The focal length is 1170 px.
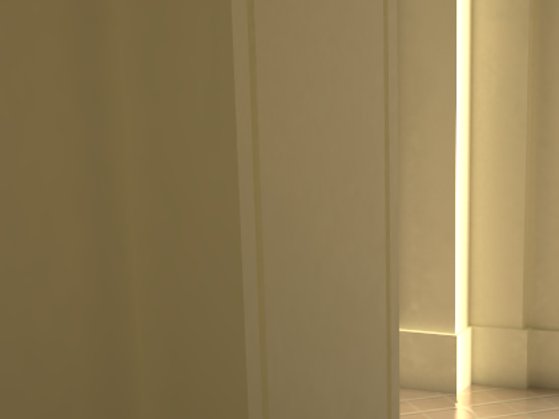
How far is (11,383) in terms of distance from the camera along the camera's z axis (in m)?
3.73

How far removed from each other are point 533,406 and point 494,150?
180cm

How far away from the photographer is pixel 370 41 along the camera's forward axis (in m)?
4.96

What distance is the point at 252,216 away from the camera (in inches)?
163

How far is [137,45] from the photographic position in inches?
164

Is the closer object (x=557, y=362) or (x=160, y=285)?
(x=160, y=285)

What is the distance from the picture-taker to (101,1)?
13.5ft

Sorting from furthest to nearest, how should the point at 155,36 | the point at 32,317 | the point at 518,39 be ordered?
1. the point at 518,39
2. the point at 155,36
3. the point at 32,317

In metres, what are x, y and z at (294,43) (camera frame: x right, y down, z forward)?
(0.06, -0.60, 4.37)

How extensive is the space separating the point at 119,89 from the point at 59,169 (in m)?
0.43

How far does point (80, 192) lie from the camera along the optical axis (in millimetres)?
4028

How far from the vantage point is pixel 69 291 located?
13.1ft

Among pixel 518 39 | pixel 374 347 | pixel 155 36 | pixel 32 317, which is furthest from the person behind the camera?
pixel 518 39

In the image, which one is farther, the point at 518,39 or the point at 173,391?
the point at 518,39

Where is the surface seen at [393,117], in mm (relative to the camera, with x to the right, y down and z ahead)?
(503, -399, 5198)

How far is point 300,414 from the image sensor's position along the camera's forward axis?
450 centimetres

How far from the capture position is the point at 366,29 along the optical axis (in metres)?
4.92

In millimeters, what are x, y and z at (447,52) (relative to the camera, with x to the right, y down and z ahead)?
(1132, -1042, 7930)

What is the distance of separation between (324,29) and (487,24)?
12.4 feet

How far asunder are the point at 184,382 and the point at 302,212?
0.78 meters

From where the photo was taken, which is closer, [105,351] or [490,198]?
[105,351]

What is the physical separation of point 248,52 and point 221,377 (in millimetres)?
1132

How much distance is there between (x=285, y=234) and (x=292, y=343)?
1.38ft
